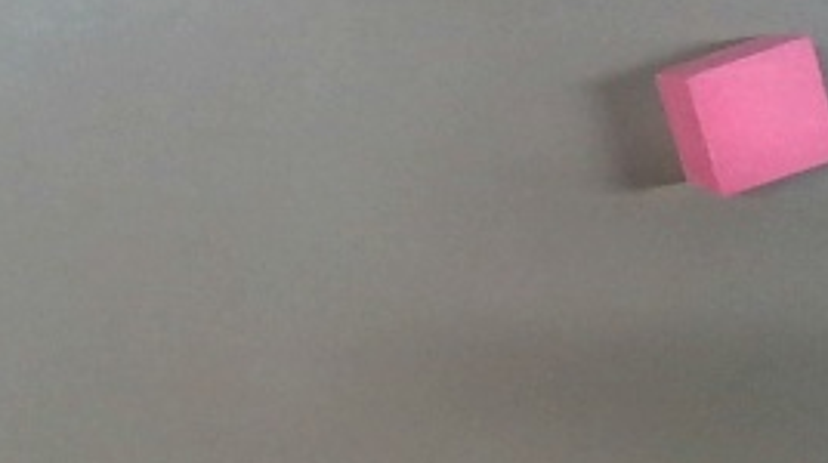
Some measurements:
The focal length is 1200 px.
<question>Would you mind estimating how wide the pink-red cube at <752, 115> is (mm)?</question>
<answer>70 mm.</answer>
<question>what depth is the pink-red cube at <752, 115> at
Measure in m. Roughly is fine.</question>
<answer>0.55 m.</answer>
